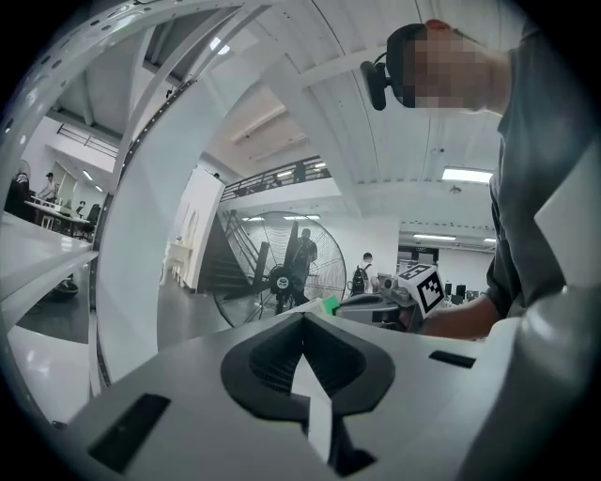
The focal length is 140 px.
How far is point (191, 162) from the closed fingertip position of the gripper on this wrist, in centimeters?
65.9

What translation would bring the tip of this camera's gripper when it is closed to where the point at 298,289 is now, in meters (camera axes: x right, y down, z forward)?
(-0.020, 0.224, 0.667)

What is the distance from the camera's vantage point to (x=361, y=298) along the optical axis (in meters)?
0.262

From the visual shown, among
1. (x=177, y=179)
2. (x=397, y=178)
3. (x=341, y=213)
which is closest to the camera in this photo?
(x=177, y=179)

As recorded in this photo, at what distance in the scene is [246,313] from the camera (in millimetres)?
747

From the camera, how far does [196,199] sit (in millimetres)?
2830

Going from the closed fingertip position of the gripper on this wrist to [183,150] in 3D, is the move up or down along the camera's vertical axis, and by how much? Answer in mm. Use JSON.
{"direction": "up", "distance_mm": 398}

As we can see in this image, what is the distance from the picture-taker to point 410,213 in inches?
114.47

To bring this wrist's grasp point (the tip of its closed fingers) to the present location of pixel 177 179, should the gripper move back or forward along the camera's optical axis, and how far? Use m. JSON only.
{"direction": "forward", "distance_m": 0.294}

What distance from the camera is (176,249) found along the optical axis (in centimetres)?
208.9

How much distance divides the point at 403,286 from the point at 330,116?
1.933 metres

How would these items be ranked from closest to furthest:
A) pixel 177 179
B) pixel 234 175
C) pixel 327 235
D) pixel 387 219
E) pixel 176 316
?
pixel 177 179, pixel 327 235, pixel 176 316, pixel 387 219, pixel 234 175

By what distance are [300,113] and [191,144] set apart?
1.297 meters

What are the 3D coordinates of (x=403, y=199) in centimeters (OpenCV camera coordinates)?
(210.8, -84.6, 247.1)

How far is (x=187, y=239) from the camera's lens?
2.430 m

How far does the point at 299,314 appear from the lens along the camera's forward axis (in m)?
0.104

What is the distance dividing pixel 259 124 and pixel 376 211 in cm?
494.5

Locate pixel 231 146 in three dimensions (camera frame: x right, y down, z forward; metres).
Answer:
(-2.835, -3.916, 4.873)

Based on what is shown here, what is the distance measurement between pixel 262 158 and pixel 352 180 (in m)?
4.695

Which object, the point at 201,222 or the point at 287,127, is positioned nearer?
the point at 201,222

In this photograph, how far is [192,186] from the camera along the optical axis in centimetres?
345.9

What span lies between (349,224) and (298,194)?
1.532m

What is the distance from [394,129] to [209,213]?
300.6 centimetres

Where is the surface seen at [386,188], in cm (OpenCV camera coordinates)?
(157.9, -96.5, 228.1)

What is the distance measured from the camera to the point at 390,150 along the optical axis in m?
1.583

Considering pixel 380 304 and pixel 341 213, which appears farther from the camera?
pixel 341 213
